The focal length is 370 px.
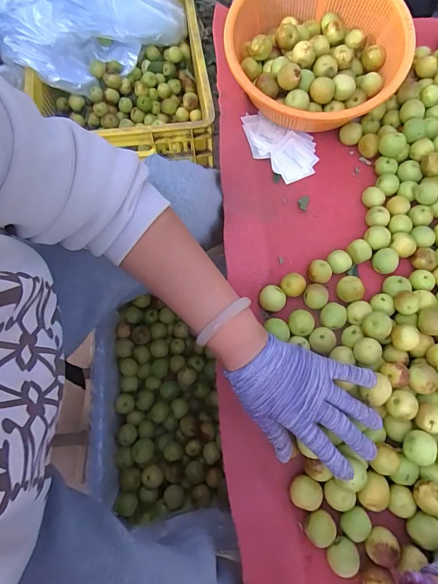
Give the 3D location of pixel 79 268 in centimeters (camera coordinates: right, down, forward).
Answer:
(-16.5, -2.8, 44.1)

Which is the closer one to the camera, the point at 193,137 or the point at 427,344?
the point at 427,344

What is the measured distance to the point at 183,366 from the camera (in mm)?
643

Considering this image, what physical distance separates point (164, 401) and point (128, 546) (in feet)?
0.912

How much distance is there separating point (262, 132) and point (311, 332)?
32.4 centimetres

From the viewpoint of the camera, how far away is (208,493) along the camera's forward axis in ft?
1.976

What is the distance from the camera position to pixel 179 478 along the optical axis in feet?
1.994

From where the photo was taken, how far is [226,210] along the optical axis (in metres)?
0.514

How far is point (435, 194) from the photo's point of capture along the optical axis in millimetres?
491

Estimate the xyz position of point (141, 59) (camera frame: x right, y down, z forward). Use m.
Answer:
(-0.185, -0.555, 0.858)

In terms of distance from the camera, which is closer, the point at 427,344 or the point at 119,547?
the point at 119,547

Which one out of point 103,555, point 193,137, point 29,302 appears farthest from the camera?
point 193,137

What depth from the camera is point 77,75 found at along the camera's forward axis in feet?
2.589

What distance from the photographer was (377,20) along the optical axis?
541mm

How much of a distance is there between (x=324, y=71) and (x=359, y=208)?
0.658 feet

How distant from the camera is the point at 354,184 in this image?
555 millimetres

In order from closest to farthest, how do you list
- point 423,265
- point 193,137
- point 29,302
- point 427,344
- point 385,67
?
point 29,302 < point 427,344 < point 423,265 < point 385,67 < point 193,137

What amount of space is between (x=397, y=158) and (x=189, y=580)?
0.579 metres

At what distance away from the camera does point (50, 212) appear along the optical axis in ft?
0.988

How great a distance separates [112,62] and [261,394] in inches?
32.11

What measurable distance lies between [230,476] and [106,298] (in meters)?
0.262

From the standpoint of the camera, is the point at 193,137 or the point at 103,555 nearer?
the point at 103,555

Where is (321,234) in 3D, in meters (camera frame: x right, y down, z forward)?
(0.149, -0.085, 0.523)
